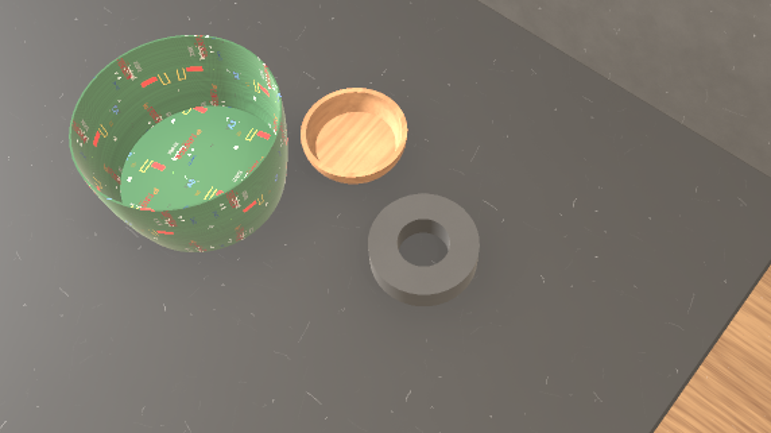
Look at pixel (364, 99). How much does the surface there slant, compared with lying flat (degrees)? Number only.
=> 77
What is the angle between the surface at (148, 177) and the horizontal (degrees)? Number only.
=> 0
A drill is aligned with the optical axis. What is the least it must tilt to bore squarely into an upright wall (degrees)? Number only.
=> 62
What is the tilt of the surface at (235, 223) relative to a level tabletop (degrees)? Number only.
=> 83
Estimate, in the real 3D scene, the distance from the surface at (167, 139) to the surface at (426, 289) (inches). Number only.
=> 8
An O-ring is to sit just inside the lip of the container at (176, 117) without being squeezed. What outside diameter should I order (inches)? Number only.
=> 5
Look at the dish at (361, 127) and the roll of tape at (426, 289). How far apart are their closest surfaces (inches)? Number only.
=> 1
